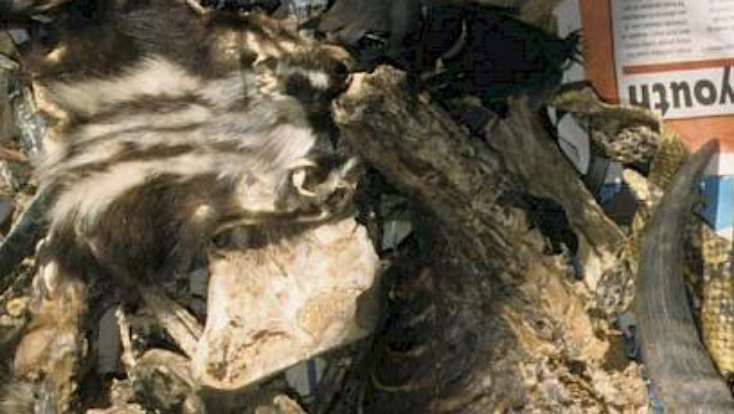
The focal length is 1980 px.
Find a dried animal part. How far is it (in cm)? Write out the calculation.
Position in the image: (193, 116)
Opposite edges: (45, 184), (333, 54)
Size in the image = sqrt((333 - 45)^2 + (184 - 54)^2) = 316 px
Physical size ≈ 13.0 cm
Depth = focal length * physical size / size in the image = 1980 * 13.0 / 316 = 81.5 cm
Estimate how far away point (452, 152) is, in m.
0.814
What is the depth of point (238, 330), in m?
0.804
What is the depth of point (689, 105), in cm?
95.2
